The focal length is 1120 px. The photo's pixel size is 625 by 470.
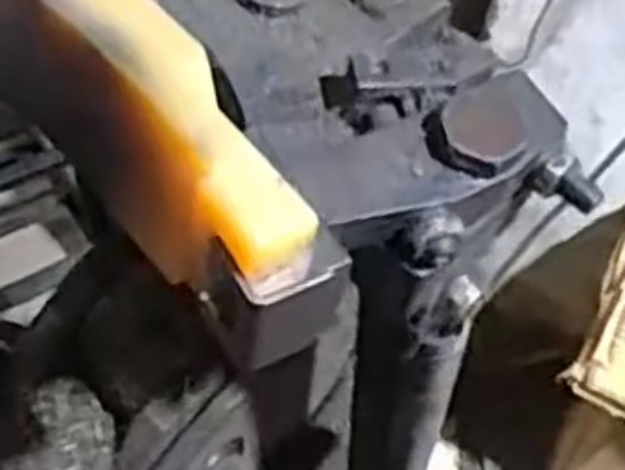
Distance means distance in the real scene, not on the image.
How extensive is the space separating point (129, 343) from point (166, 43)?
0.25 metres

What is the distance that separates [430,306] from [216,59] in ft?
0.38

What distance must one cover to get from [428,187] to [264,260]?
0.249 feet

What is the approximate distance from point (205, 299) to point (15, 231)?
3.852ft

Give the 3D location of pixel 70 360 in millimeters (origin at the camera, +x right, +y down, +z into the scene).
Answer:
(-126, 65, 575)

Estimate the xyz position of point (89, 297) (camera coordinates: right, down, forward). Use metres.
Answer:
(-0.114, 0.032, 0.566)

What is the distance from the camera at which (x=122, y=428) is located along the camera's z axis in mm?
565

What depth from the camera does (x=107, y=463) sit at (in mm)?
558

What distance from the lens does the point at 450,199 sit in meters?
0.36

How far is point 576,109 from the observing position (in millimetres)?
1156

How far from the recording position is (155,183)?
0.33m

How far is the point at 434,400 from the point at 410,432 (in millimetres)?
42

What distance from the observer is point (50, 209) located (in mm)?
1414

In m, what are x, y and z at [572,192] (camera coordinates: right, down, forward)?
(0.083, -0.014, 0.371)

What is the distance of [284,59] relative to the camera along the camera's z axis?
0.40 meters

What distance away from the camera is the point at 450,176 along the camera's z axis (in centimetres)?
35.6

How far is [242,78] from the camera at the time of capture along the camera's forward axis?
0.40 metres
